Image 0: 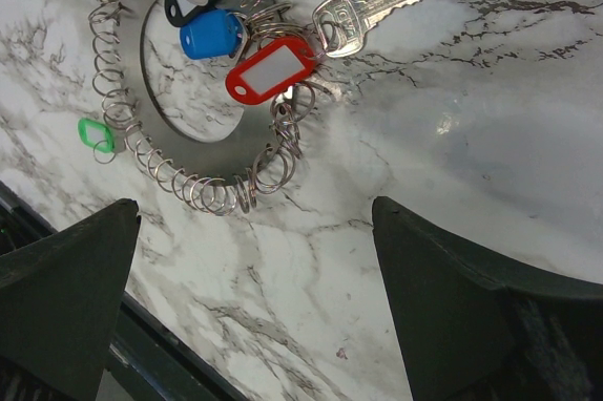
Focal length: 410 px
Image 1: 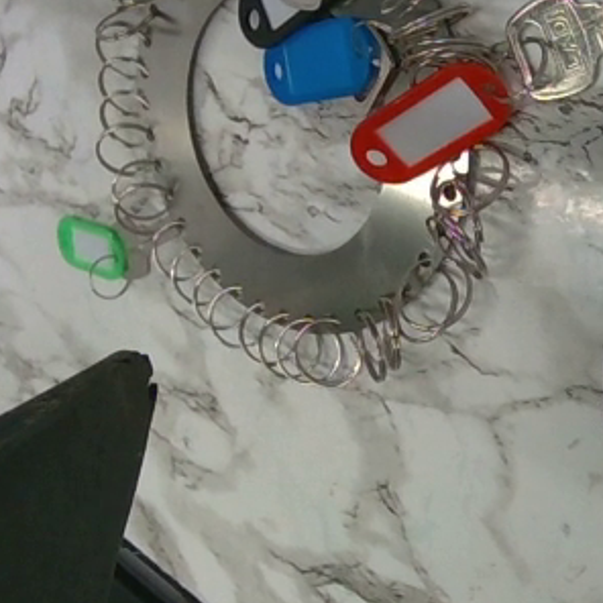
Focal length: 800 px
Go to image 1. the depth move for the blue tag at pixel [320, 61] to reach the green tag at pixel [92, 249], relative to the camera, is farther
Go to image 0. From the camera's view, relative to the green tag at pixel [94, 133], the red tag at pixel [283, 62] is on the right.
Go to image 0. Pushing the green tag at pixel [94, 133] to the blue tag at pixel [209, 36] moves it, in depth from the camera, closer
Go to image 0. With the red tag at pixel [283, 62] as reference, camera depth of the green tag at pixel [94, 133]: farther.
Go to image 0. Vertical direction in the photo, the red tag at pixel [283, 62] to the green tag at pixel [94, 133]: down.
